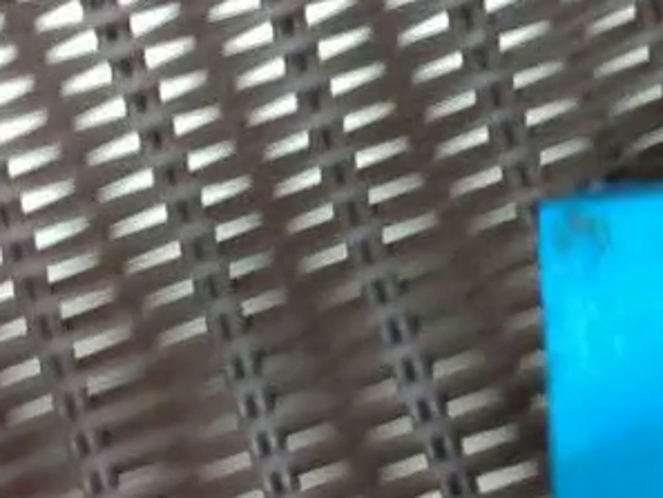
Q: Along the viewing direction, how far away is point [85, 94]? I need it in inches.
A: 7.7 in
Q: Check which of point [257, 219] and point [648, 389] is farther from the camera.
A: Point [257, 219]
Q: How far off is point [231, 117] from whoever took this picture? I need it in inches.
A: 7.5 in
